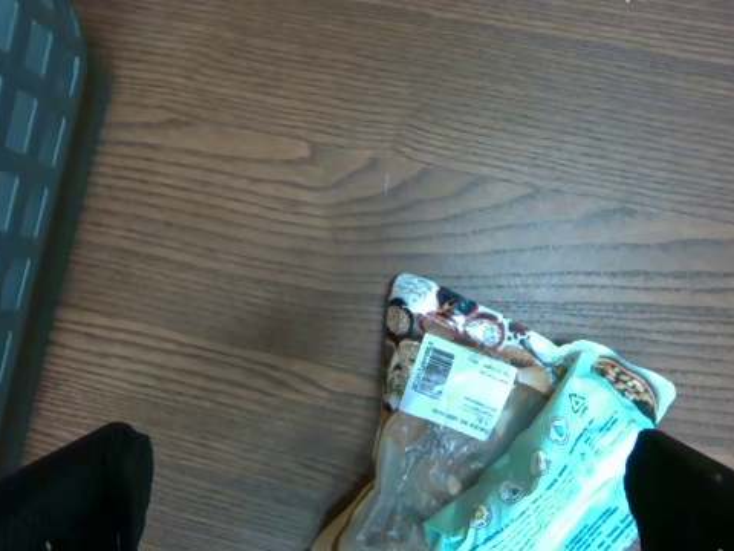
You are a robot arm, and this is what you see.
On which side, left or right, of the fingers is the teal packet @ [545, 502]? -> Right
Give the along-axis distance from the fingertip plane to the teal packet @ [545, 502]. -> 8 cm
